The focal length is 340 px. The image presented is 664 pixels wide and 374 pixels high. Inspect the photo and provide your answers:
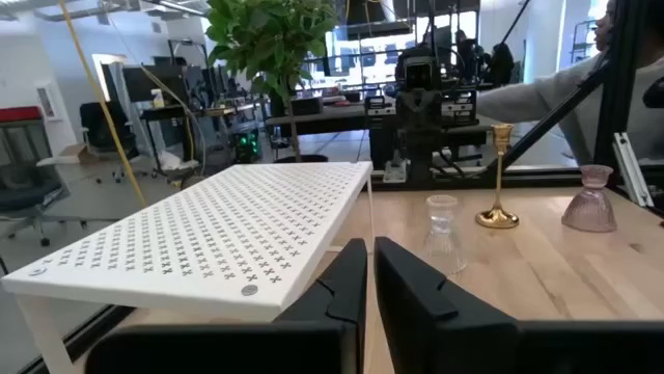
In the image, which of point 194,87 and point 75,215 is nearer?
point 75,215

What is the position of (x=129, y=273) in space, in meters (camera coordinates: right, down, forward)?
(-0.139, 0.056, 0.225)

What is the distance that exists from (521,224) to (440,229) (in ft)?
0.640

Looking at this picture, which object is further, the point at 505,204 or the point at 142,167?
the point at 142,167

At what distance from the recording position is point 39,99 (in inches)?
170.82

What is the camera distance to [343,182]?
38.4 cm

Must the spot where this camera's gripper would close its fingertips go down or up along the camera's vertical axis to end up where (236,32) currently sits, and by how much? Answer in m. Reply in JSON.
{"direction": "up", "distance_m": 0.274}

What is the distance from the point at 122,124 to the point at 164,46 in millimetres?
1209

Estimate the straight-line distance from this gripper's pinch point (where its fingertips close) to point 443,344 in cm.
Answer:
5.7

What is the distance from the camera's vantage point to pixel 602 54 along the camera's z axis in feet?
2.030

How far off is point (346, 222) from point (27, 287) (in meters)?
0.447

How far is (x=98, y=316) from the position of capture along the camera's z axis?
0.383 metres

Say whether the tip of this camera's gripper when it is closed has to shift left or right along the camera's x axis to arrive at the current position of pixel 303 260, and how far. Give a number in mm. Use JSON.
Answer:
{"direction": "left", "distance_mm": 31}

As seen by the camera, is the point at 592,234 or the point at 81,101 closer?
the point at 592,234

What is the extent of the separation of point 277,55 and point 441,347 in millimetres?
558

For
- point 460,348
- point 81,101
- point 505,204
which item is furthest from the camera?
point 81,101

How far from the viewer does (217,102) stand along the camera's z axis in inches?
189.00

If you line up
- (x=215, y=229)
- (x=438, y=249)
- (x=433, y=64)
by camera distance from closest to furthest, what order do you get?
(x=215, y=229), (x=438, y=249), (x=433, y=64)

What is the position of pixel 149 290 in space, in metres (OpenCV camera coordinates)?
(-0.113, 0.061, 0.203)

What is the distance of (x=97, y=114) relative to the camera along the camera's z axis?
447.2cm

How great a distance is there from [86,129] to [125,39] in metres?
1.305

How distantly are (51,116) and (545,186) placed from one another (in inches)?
226.17

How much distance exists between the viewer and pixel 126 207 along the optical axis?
343.3 centimetres

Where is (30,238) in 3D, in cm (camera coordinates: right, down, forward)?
(-266.6, 42.0, 291.1)

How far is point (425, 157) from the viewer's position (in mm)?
737

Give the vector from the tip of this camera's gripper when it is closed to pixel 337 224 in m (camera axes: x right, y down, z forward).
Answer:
(-0.008, 0.011, 0.182)

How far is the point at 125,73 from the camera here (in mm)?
4177
